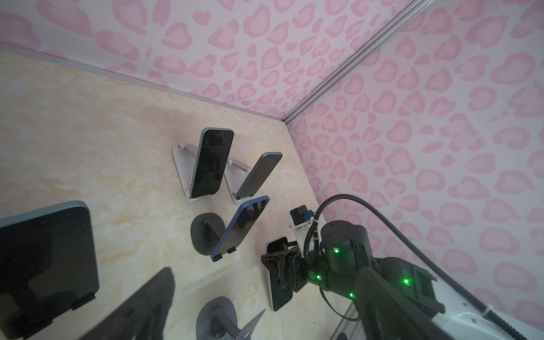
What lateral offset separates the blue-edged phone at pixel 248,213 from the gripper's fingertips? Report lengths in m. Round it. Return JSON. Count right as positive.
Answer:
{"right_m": -0.03}
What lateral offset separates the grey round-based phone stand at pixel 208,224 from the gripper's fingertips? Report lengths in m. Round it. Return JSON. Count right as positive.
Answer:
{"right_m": -0.12}
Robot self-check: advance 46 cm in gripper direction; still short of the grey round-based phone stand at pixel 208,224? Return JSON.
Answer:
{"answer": false}
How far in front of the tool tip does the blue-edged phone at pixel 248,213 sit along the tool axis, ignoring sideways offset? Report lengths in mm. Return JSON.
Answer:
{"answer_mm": 192}
